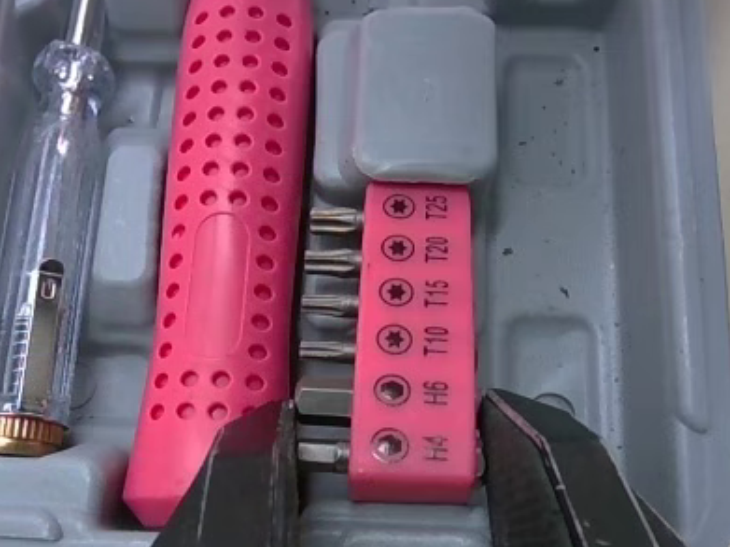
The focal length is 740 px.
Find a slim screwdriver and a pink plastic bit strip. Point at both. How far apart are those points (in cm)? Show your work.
Slim screwdriver: at (36, 308), depth: about 10.8 cm
Pink plastic bit strip: at (413, 439), depth: about 9.4 cm
Gap across the image: about 5.8 cm
Depth gap = 10.8 - 9.4 = 1.4 cm
Straight-line distance = sqrt(gap across the image^2 + depth gap^2) = sqrt(5.8^2 + 1.4^2) = 6.0 cm
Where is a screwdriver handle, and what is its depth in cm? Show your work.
Position in the image: (243, 83)
Opposite edges: (162, 222), (297, 239)
Size in the image = sqrt((297 - 162)^2 + (239 - 222)^2) = 136 px
Physical size: about 2.0 cm
Depth = focal length * physical size / size in the image = 740 * 2.0 / 136 = 10.9 cm
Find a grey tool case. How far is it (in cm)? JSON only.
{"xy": [525, 70], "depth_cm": 12.3}
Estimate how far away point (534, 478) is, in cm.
7.8
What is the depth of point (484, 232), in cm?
11.4
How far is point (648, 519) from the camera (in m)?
0.07
